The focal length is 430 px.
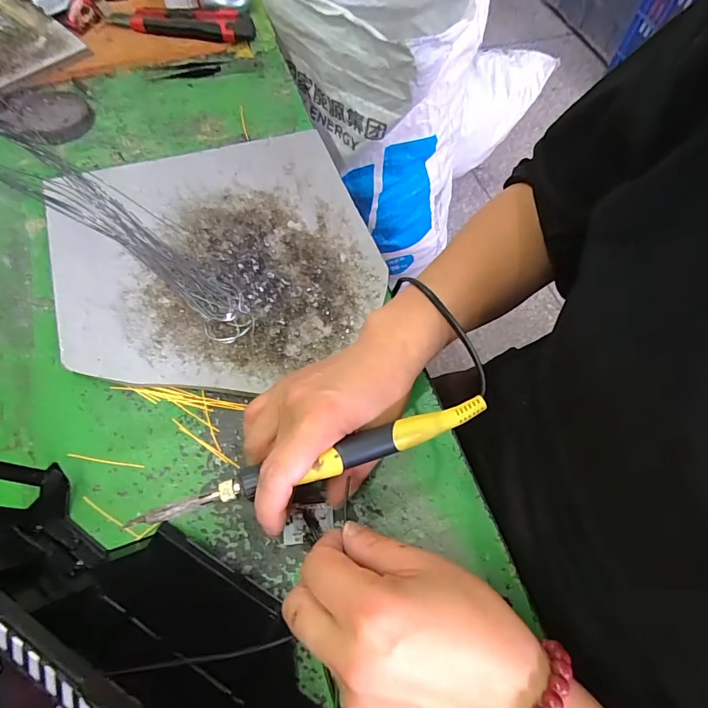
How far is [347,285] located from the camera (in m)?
0.35

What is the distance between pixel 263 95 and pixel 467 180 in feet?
3.74

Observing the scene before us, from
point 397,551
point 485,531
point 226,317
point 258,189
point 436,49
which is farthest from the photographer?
point 436,49

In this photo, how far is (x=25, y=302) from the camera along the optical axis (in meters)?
0.35

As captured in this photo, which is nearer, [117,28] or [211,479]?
[211,479]

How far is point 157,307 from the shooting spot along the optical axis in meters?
0.34

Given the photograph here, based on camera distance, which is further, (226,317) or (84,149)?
(84,149)

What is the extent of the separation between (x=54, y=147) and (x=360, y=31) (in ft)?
1.11

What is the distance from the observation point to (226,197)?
39.5 centimetres

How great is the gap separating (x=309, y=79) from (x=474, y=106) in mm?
778

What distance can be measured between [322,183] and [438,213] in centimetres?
54.2

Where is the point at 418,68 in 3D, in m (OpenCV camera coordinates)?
(0.072, -0.315, 0.484)

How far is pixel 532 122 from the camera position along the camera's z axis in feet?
5.08

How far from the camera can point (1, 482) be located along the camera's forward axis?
0.25 meters

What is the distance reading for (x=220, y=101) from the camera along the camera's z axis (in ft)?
1.54

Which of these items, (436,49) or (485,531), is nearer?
(485,531)

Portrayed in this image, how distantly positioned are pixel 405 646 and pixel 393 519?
0.367 ft

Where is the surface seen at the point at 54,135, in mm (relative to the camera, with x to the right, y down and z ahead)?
(-295, -214, 433)

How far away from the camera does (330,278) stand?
0.36m

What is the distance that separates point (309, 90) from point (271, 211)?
30.3 centimetres

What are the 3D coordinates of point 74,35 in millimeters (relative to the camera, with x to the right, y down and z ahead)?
(-312, -354, 494)

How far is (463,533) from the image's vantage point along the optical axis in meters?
0.28

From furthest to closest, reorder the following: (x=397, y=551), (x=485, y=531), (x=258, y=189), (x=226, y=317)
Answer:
(x=258, y=189) > (x=226, y=317) > (x=485, y=531) > (x=397, y=551)
